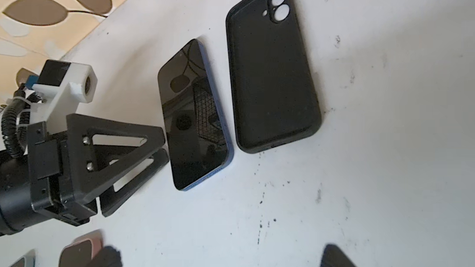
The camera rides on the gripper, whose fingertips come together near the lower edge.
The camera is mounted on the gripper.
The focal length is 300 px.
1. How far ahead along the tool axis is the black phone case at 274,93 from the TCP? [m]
0.162 m
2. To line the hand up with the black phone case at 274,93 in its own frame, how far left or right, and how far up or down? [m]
right by 0.050 m, then down by 0.025 m
